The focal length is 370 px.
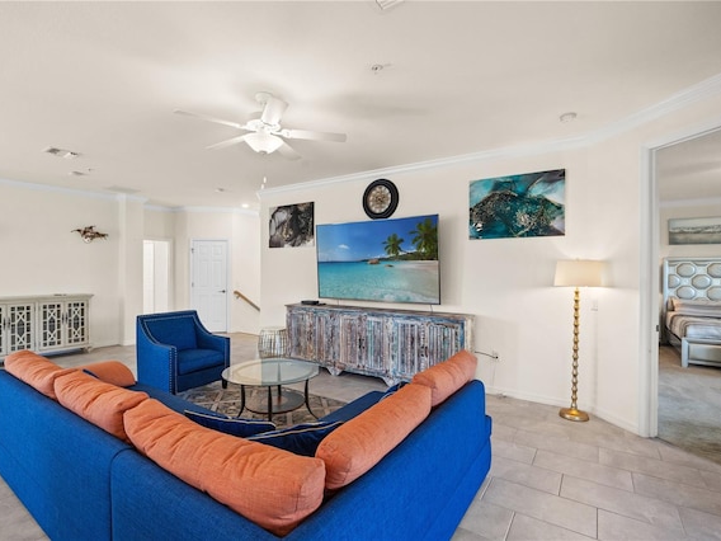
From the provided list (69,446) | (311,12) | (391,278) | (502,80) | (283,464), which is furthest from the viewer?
(391,278)

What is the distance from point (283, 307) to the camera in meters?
5.64

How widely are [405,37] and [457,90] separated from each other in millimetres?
736

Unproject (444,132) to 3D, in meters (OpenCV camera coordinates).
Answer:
(0.76, -1.25, 3.39)

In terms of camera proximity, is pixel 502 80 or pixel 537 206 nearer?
pixel 502 80

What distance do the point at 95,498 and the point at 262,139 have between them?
7.16 feet

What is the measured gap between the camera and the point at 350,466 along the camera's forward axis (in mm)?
1126

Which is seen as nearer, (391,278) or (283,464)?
(283,464)

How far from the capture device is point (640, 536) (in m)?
1.90

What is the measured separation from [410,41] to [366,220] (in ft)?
9.32

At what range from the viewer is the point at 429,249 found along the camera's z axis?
4174 mm

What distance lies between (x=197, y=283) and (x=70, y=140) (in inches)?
170

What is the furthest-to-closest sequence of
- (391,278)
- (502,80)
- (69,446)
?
(391,278), (502,80), (69,446)

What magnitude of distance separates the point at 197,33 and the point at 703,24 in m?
2.62

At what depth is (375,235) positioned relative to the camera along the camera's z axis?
4570 mm

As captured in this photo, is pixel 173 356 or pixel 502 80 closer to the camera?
pixel 502 80

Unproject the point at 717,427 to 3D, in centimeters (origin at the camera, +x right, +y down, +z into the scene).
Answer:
(303, 133, 322)

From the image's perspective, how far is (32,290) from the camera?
5.43m

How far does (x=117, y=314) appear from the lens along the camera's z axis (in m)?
6.35

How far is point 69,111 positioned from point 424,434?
11.5 ft

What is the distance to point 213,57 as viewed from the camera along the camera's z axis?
2.18m

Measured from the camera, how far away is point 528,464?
8.42 feet

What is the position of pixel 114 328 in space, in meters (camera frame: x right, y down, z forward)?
(-4.22, 0.99, 6.32)
